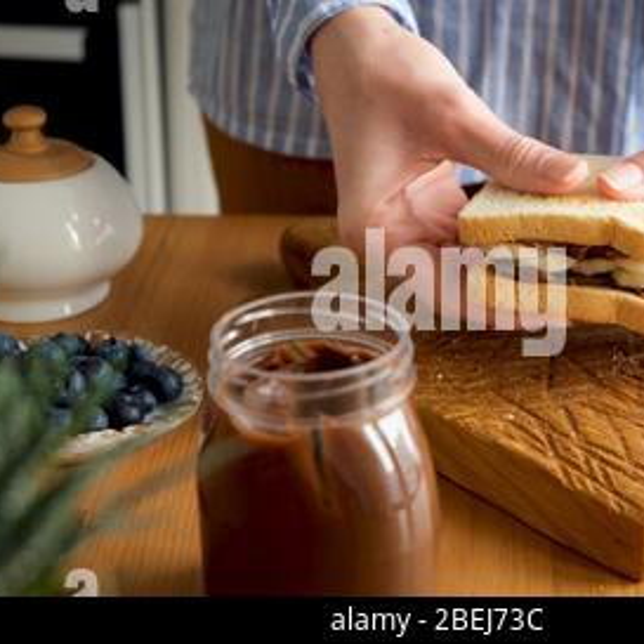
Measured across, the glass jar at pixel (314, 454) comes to 3.3 in.
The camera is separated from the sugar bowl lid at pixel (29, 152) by 43.7 in.
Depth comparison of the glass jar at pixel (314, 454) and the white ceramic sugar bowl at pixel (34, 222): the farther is the white ceramic sugar bowl.
